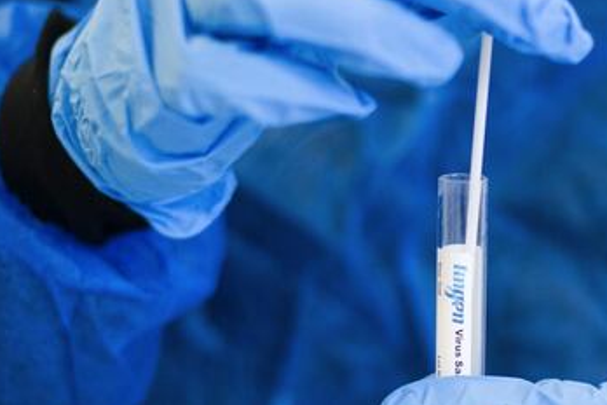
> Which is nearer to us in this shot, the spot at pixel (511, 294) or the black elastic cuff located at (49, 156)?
black elastic cuff located at (49, 156)
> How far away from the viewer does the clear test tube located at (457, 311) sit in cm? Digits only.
42.8
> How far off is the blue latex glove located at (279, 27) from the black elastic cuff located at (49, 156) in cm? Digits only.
9.6
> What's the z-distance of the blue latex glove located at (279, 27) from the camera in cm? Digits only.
37.6
